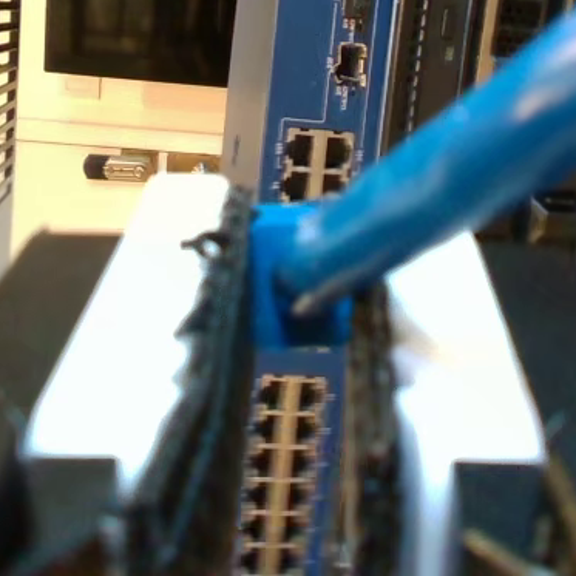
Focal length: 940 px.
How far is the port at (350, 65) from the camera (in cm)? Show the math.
True size ≈ 1.6 cm
Edge pixels: (349, 85), (352, 42)
Size in the image = √((352 − 349)² + (85 − 42)²) = 43 px
Distance from the camera = focal length × true size / size in the image = 940 × 1.6 / 43 = 35.0 cm
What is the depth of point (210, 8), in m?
2.48
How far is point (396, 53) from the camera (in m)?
0.34
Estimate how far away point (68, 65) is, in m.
2.44
